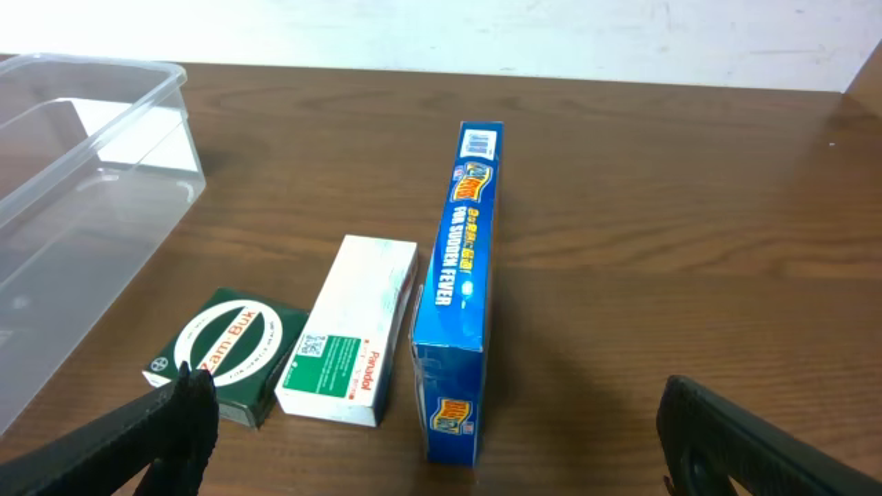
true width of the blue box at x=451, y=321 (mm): 26
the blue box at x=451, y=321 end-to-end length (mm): 187
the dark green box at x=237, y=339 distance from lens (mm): 244
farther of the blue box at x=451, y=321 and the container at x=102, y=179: container
